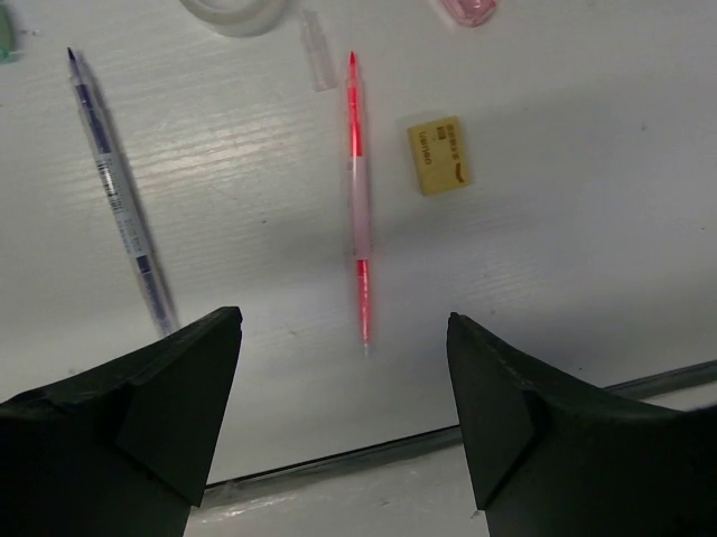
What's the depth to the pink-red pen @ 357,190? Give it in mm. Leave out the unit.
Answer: 211
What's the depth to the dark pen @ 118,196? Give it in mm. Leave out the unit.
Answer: 204
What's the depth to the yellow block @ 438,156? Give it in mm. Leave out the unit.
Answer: 198
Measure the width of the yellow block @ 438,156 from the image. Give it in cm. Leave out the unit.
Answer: 2.3
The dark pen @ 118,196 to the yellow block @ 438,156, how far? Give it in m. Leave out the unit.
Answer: 0.150
